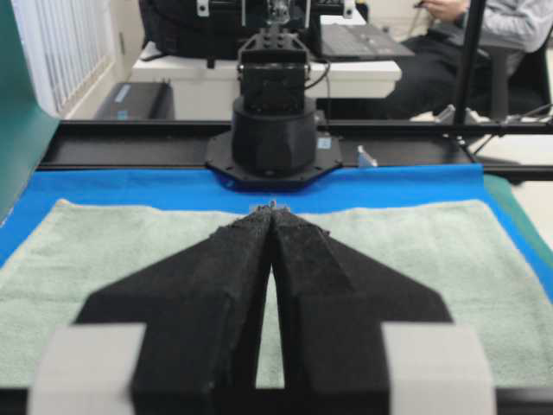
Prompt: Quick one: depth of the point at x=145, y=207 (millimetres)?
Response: 586 millimetres

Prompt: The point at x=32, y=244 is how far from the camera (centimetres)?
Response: 52.2 centimetres

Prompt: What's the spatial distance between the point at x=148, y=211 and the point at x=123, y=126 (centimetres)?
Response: 22.2 centimetres

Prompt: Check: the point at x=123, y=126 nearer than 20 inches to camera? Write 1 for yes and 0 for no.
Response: 0

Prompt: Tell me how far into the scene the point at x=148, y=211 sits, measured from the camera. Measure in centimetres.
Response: 57.9 centimetres

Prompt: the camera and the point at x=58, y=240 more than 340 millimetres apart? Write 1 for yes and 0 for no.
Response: 1

